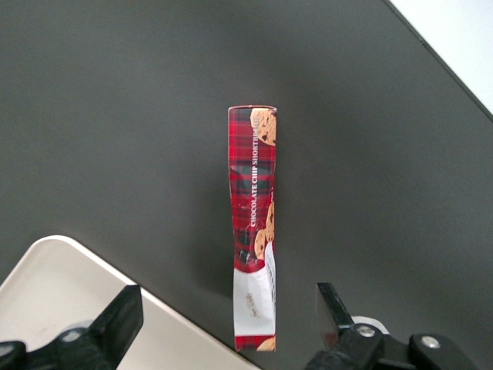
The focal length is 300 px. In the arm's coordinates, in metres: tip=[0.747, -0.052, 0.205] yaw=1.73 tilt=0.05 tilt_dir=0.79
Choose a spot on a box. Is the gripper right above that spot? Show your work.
Box: pixel (253, 224)
Going straight down, the gripper lands at: (230, 222)
Offset right in the image ~ 0.020 m
Offset up in the image ~ 0.000 m
Image right, in the arm's axes = (cos(yaw), sin(yaw)) = (cos(1.73), sin(1.73)) = (-0.159, 0.987)
Image up, in the arm's axes = (-sin(yaw), cos(yaw)) = (-0.987, -0.159)
Move = offset right * image right + offset up * image up = 0.020 * (-0.159, 0.987) + 0.000 * (-0.987, -0.159) = (-0.003, 0.020) m
Target = tip + move = (0.747, -0.052) + (-0.003, 0.020) = (0.744, -0.032) m
Length of the move = sqrt((-0.003)**2 + 0.020**2) = 0.02022 m
Lined up (within 0.02 m)? 0.02022 >= 0.02, so no
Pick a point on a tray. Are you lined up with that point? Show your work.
Tray: pixel (62, 293)
Going straight down, the gripper lands at: (230, 222)
Offset right in the image ~ -0.212 m
Offset up in the image ~ -0.115 m
Image right, in the arm's axes = (cos(yaw), sin(yaw)) = (cos(1.73), sin(1.73)) = (-0.159, 0.987)
Image up, in the arm's axes = (-sin(yaw), cos(yaw)) = (-0.987, -0.159)
Move = offset right * image right + offset up * image up = -0.212 * (-0.159, 0.987) + (-0.115) * (-0.987, -0.159) = (0.147, -0.191) m
Target = tip + move = (0.747, -0.052) + (0.147, -0.191) = (0.894, -0.243) m
Length of the move = sqrt(0.147**2 + (-0.191)**2) = 0.241 m
Lined up (within 0.02 m)? 0.241 >= 0.02, so no
